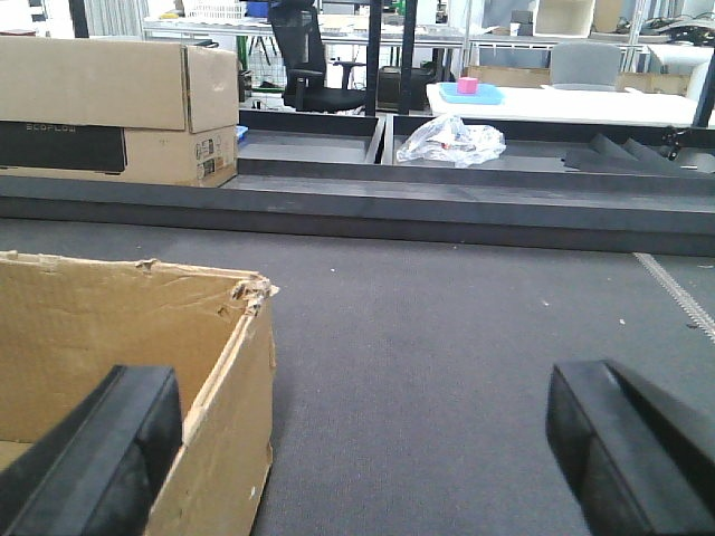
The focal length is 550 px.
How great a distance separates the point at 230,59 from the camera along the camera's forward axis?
40.59 inches

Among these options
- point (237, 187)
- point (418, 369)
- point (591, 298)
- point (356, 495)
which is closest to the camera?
point (356, 495)

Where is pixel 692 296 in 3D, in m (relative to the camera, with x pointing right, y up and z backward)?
(0.477, -0.064, -0.791)

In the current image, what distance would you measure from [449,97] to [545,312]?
5.245 ft

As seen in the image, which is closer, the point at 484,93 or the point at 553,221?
the point at 553,221

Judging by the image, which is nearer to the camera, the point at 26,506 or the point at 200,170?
the point at 26,506

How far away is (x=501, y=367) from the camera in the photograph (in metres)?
0.635

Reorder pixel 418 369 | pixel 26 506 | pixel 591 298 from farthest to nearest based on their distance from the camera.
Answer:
1. pixel 591 298
2. pixel 418 369
3. pixel 26 506

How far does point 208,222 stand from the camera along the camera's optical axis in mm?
949

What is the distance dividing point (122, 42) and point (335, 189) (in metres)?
0.521

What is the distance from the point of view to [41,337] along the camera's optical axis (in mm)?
456

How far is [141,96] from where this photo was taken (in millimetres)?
873

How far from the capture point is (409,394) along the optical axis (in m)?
0.591

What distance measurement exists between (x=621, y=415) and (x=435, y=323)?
629 millimetres

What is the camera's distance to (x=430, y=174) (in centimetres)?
125.9

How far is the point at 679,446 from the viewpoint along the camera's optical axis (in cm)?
7.9

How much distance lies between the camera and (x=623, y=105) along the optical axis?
217.8 cm

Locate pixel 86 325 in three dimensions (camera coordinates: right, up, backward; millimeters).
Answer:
(-217, -60, -447)

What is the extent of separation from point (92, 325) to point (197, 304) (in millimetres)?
93

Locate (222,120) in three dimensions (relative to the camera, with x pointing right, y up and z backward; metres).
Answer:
(-0.251, 0.247, -1.036)

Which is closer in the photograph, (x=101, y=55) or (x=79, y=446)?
(x=79, y=446)

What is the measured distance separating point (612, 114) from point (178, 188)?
1696mm

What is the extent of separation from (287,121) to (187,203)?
0.903 metres
